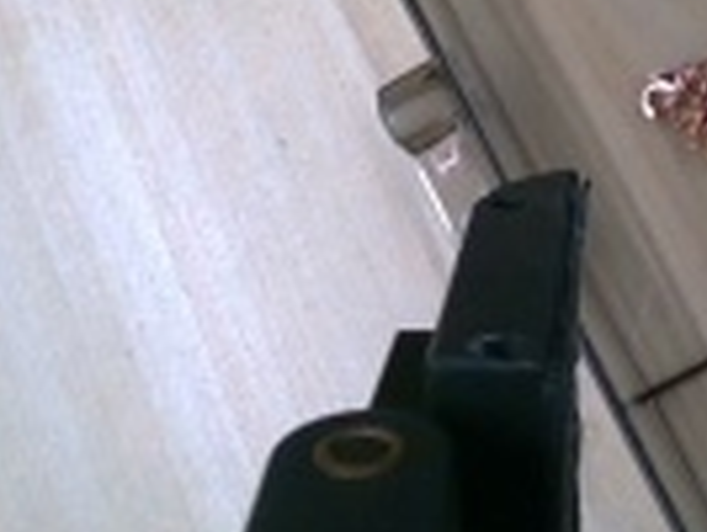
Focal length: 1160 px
Q: Does the surface at (39, 66) lie farther from the camera than the surface at (613, 29)?
A: Yes
Q: Can you tell how far the surface at (592, 45) is from the camera (mm)? Leave out the unit.
A: 168
Q: What's the distance from my viewpoint to the surface at (672, 18) (mm)? Leave out the unit.
A: 165
Q: Please determine how far apart the surface at (119, 492) and the surface at (151, 50) are. (in mm) Leave out the unit.
A: 67
Q: Determine the distance from the surface at (699, 34) to the surface at (672, 18). (in mm) Leave out the unit.
A: 5
Q: What is the distance between the surface at (39, 66) and the surface at (592, 45), measured point to point (mm)? Leave out the unit.
A: 88
